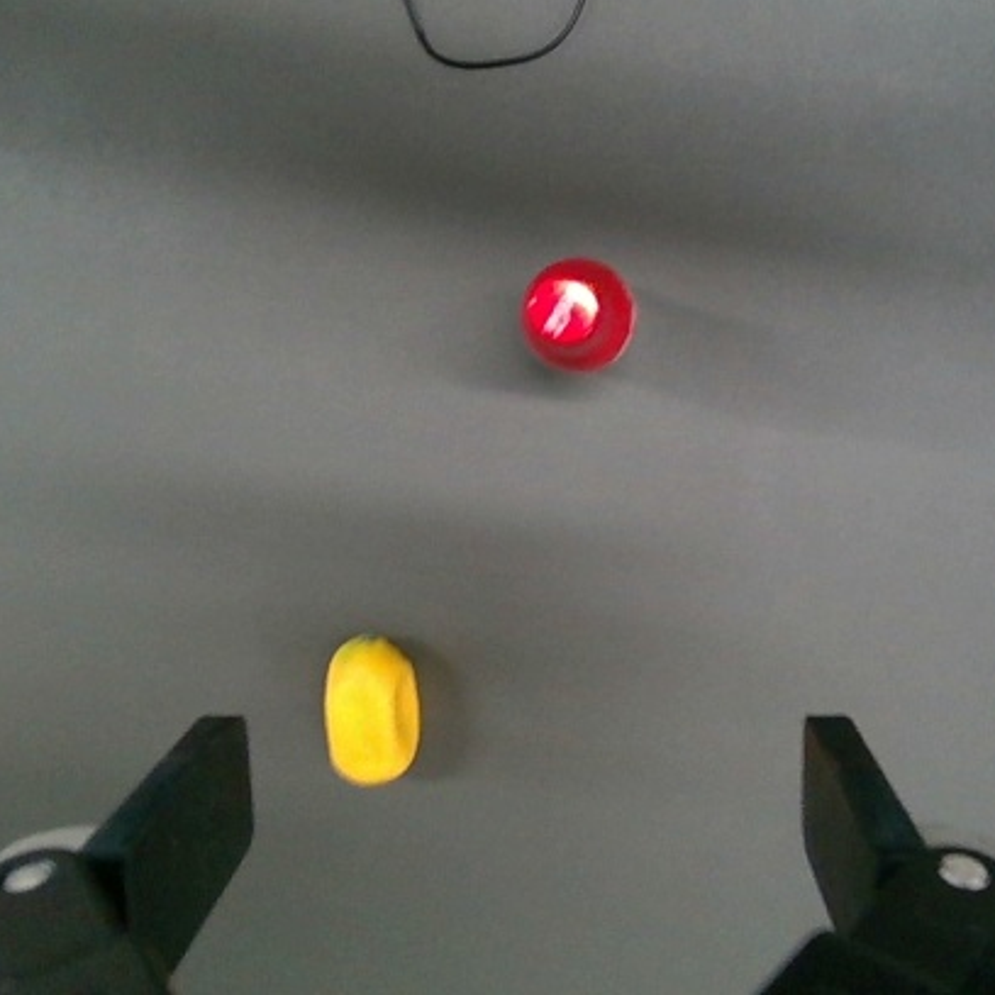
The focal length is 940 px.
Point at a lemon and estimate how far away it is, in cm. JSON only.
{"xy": [371, 708], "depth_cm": 50.4}
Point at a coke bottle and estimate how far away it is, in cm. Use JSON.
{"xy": [579, 310], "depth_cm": 37.8}
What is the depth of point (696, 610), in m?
0.536
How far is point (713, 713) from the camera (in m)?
0.539
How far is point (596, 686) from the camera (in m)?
0.542
